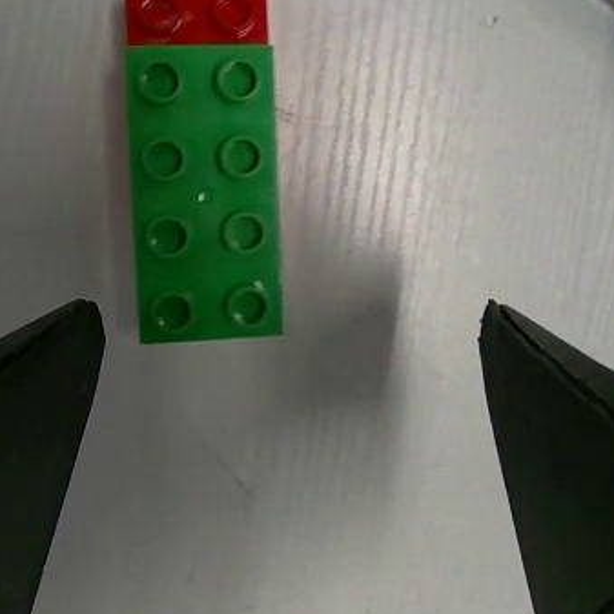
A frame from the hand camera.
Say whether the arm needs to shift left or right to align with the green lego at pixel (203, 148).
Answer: Left.
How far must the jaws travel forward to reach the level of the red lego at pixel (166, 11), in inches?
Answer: Approx. 2.2 inches.
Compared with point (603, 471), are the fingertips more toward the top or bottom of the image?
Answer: Top.
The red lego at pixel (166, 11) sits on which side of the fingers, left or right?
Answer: Left.
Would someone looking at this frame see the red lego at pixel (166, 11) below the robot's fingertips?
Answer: No.
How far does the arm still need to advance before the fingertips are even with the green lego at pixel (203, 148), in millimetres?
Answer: Approx. 30 millimetres.
